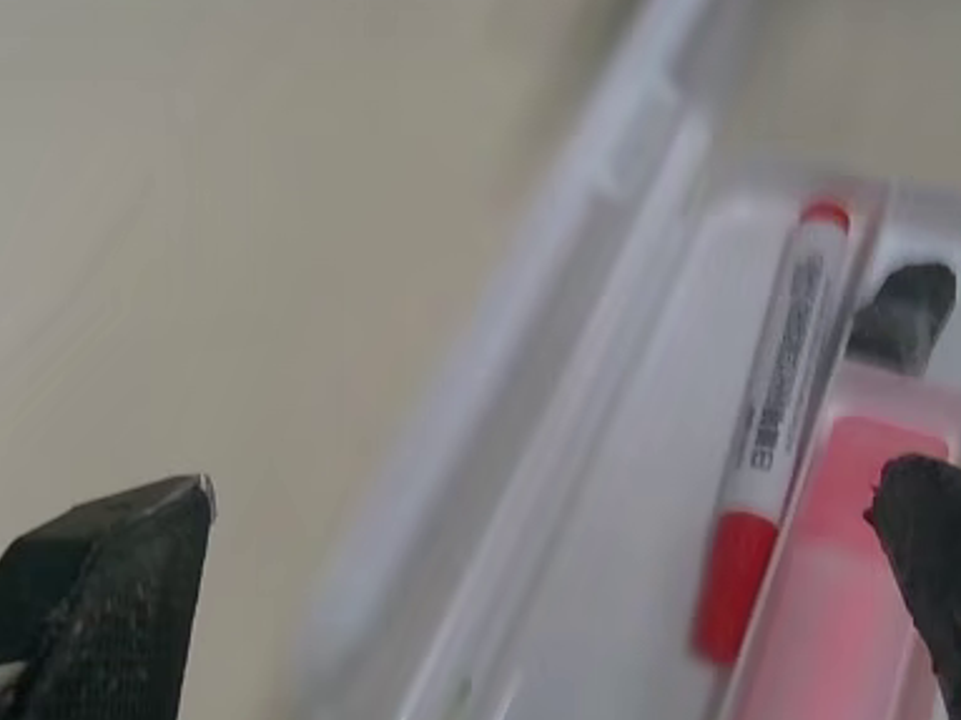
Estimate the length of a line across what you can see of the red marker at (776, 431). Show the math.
Real size ≈ 1.4 cm
Edges: (741, 423), (801, 438)
Size in pixels = √((801 - 741)² + (438 - 423)²) = 62 px
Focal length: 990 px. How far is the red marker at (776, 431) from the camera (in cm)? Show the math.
Distance = focal length · real size / size in pixels = 990 · 1.4 / 62 = 22.4 cm
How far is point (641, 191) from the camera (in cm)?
25.6
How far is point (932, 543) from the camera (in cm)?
9.3
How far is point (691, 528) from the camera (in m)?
0.227
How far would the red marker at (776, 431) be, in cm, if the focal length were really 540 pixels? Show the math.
Distance = focal length · real size / size in pixels = 540 · 1.4 / 62 = 12.2 cm
